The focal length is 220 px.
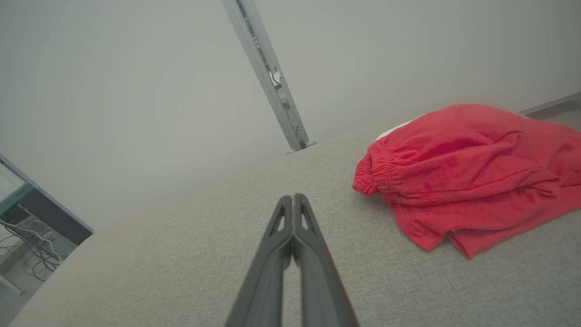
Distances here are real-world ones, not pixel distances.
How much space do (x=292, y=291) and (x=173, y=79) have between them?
2.285 feet

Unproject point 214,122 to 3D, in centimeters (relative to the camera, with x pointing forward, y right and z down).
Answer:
(74.4, -25.1, -19.6)

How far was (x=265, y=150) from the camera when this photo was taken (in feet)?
2.660

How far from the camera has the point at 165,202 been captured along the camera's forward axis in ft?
1.856

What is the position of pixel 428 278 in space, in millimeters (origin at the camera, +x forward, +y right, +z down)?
(198, 124, 87)

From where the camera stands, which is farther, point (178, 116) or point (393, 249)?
point (178, 116)

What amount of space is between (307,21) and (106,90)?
0.631m

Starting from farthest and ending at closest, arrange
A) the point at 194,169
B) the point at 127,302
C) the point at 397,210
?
1. the point at 194,169
2. the point at 127,302
3. the point at 397,210

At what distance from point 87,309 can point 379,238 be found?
0.458 metres

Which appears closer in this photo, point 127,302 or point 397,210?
point 397,210

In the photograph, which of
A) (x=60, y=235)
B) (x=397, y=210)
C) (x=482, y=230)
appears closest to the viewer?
(x=482, y=230)

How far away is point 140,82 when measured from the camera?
0.662m

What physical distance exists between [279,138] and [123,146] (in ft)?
1.793

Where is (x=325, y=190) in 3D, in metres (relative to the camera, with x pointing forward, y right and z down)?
(0.335, 0.053, 0.014)

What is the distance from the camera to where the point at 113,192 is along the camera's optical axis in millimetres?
875

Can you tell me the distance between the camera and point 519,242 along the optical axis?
0.189 m

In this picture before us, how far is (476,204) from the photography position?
0.202 m

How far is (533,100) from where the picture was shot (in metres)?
0.722

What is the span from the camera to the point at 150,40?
1.979 ft

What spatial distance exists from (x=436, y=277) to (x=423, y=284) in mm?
13

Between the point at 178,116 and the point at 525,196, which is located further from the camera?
the point at 178,116

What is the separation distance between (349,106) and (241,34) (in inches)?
15.16

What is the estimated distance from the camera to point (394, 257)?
222 mm
